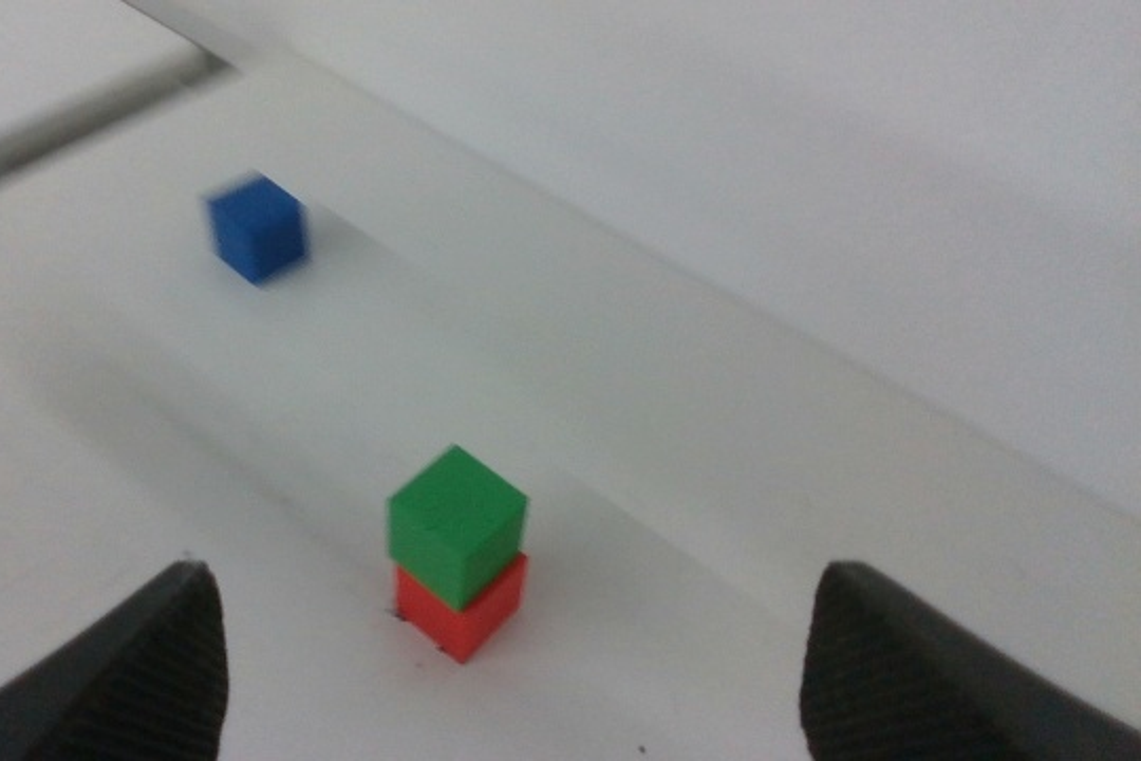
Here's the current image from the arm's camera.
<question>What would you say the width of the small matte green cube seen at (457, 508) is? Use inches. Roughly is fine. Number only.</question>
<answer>3</answer>
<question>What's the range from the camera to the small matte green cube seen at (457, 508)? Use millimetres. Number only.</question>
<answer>458</answer>
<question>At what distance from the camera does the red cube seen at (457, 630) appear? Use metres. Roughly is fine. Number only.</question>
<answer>0.50</answer>
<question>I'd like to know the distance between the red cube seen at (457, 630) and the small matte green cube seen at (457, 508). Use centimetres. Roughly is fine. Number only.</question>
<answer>8</answer>
